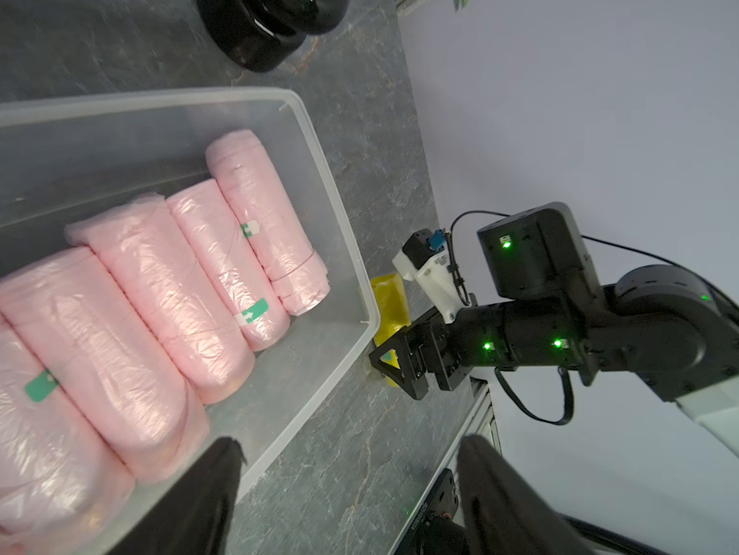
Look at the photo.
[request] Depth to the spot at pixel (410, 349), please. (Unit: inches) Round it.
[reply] 13
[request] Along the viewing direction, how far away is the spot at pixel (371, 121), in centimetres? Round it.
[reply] 45
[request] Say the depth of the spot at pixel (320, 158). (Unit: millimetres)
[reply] 246
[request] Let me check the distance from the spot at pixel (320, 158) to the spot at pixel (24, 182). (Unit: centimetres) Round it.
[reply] 18
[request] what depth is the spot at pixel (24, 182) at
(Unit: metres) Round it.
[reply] 0.17
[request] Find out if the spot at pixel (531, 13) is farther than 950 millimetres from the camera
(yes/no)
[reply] no
